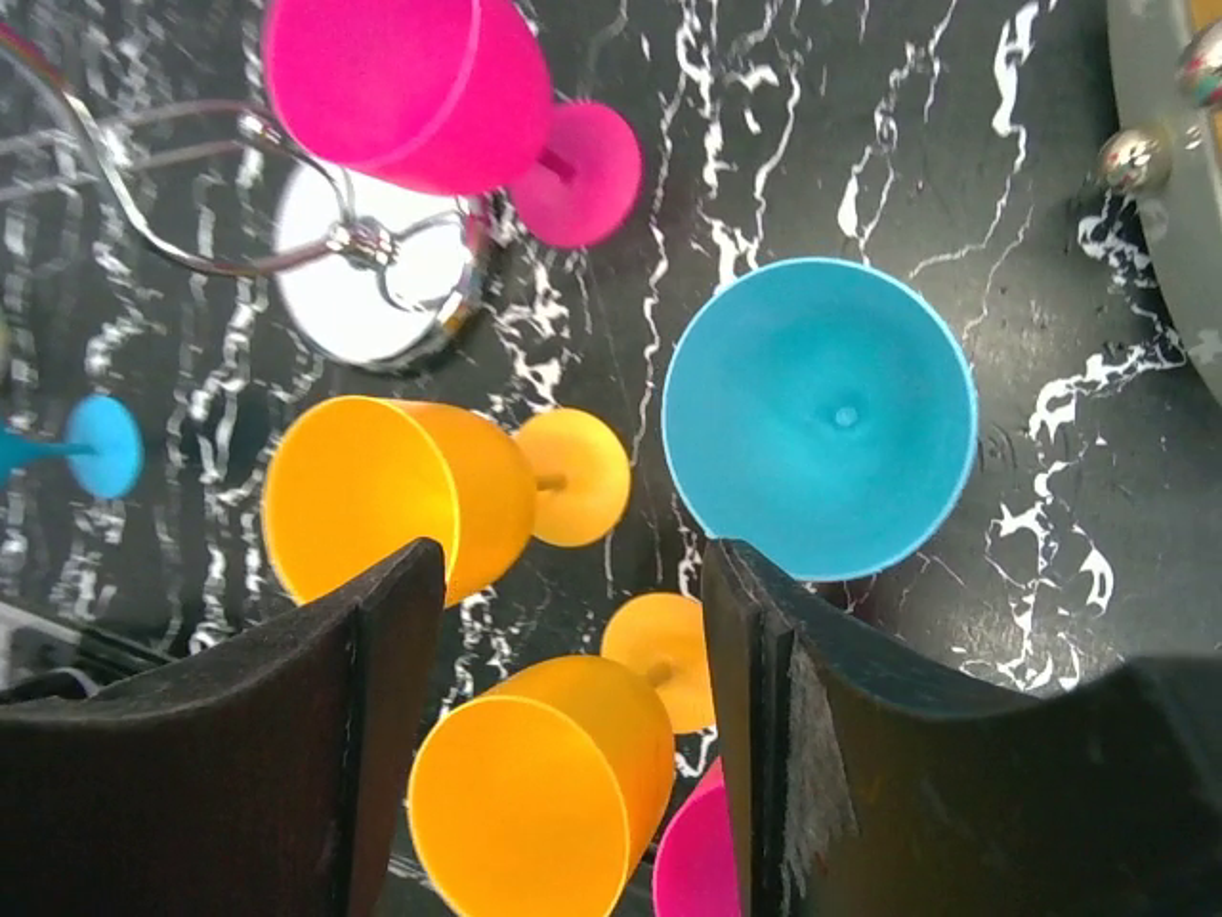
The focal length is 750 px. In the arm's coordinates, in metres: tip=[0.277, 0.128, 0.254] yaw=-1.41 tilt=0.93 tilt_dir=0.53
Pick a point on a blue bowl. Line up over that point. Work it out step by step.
Blue bowl: at (821, 392)
Where the gripper would land: (687, 518)
Error right in the picture ≈ 0.024 m
Error up in the picture ≈ 0.042 m
Picture right, in the arm's axes = (cos(yaw), sin(yaw)) = (cos(-1.41), sin(-1.41)) = (0.160, -0.987)
Picture up, in the arm's axes = (-sin(yaw), cos(yaw)) = (0.987, 0.160)
Move = error right · picture right + error up · picture up = 0.024 · (0.160, -0.987) + 0.042 · (0.987, 0.160) = (0.045, -0.017) m
Goal = tip + move = (0.277, 0.128) + (0.045, -0.017) = (0.322, 0.111) m
Distance to move = √(0.045² + (-0.017)²) = 0.048 m
Lined up already (within 0.02 m)? 0.048 ≥ 0.02, so no
